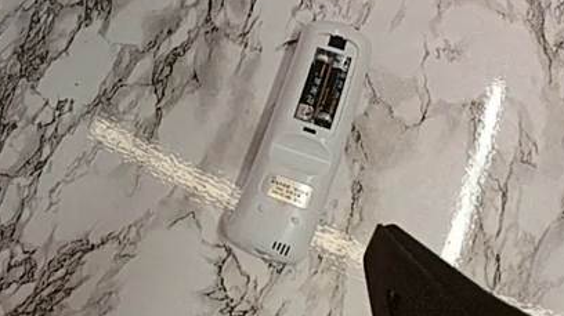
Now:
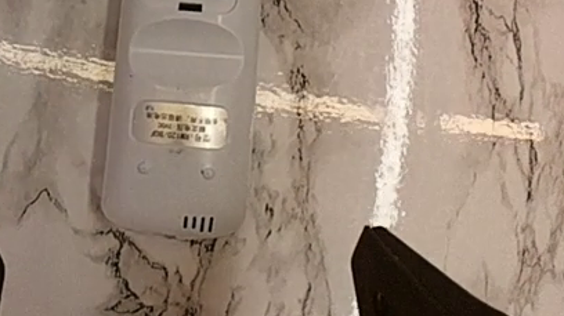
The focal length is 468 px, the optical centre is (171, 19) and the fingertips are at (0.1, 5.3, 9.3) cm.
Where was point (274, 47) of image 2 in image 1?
[348, 165]
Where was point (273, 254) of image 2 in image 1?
[314, 286]
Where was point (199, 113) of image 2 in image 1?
[300, 187]
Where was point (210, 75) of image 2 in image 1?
[310, 168]
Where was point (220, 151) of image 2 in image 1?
[305, 210]
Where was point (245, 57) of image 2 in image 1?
[331, 164]
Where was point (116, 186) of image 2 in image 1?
[243, 215]
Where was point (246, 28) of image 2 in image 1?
[336, 149]
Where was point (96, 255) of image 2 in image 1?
[210, 259]
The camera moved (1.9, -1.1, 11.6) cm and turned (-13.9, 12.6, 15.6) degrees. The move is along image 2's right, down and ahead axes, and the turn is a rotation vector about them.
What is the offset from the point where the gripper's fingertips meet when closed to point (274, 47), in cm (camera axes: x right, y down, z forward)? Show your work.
In image 1: (348, 165)
Lens distortion: too large to triangulate
Depth ≈ 15.7 cm
Right of the camera = (x − centre x) × depth / focal length = (274 − 171) × 15.7 / 468 = 3.5 cm
Down from the camera = (y − centre y) × depth / focal length = (47 − 19) × 15.7 / 468 = 0.9 cm
Offset = (right, down, depth) − fingertips = (3.5, 0.9, 15.7) − (0.1, 5.3, 9.3) = (3.4, -4.4, 6.4) cm
If I closed now, would that point be between the fingertips? no
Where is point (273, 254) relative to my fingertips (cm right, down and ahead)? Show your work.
In image 1: (314, 286)
Lens distortion: too large to triangulate
Depth ≈ 14.1 cm
Right of the camera ≈ 3.4 cm
Down from the camera ≈ 7.9 cm
Offset = (right, down, depth) − fingertips = (3.4, 7.9, 14.1) − (0.1, 5.3, 9.3) = (3.3, 2.6, 4.8) cm
If I closed now, would that point be between the fingertips? no
